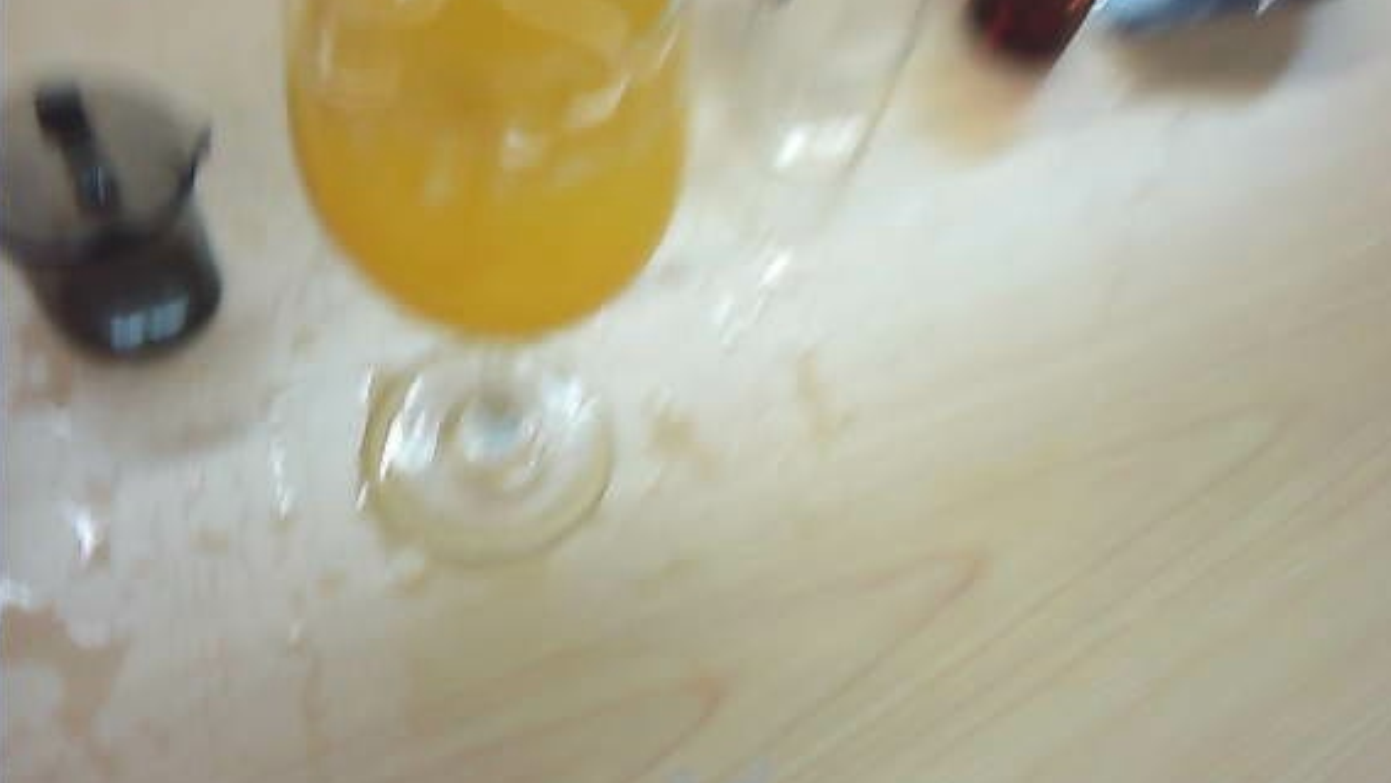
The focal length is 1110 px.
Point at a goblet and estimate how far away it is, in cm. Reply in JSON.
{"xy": [484, 133], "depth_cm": 18.6}
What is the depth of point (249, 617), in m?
0.32
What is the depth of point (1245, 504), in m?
0.42
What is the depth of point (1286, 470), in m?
0.43
